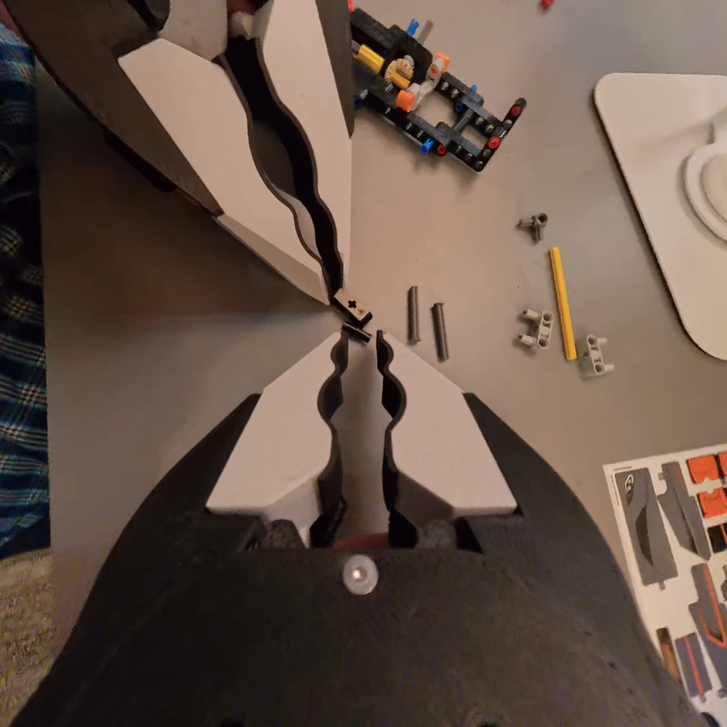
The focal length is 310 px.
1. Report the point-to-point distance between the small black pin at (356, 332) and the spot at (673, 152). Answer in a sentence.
distance from the small black pin at (356, 332) to the spot at (673, 152) is roughly 28.3 cm
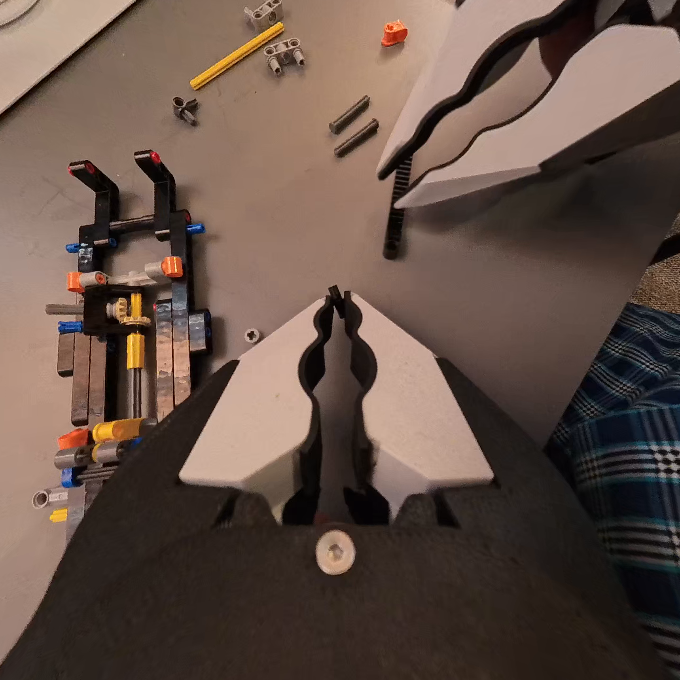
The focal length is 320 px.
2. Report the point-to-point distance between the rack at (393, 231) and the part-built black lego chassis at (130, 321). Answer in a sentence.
distance from the rack at (393, 231) to the part-built black lego chassis at (130, 321) is roughly 13.8 cm
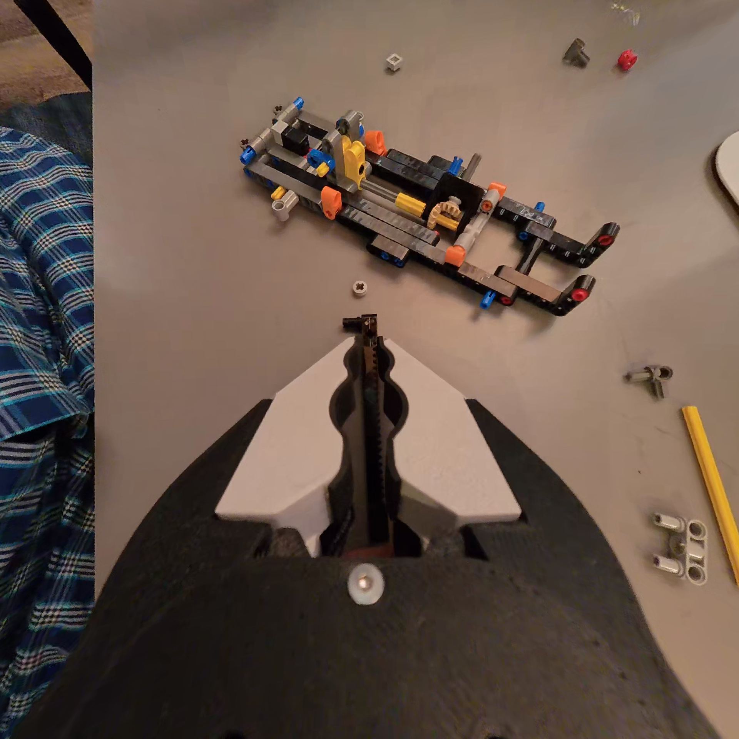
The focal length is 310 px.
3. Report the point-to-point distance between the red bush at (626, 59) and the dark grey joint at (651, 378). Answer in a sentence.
distance from the red bush at (626, 59) to the dark grey joint at (651, 378) is roughly 20.4 cm
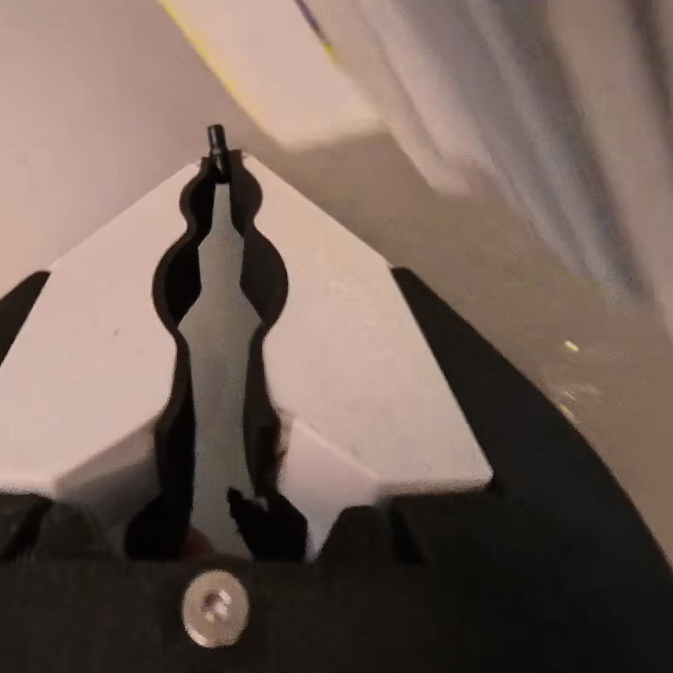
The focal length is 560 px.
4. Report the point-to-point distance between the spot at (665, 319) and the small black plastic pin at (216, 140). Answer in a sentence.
distance from the spot at (665, 319) to the small black plastic pin at (216, 140) is roughly 13.2 cm
